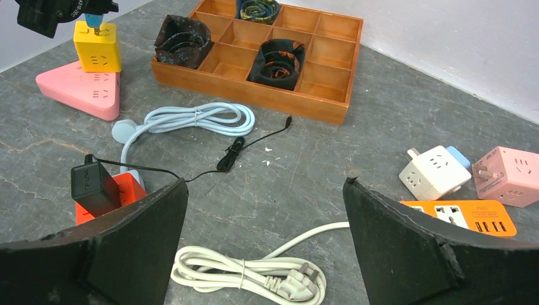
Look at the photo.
Query: Shifting my gaze from the pink triangular power strip to the white plug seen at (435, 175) in this shot, do my eyes move left or right?
Result: right
Query: What sign is the white plug's horizontal offset from centre if leftward counts as positive, negative or positive?
Result: negative
Query: If only the right half of the picture were blacked out, would the pink triangular power strip be mostly blacked out too?
Result: no
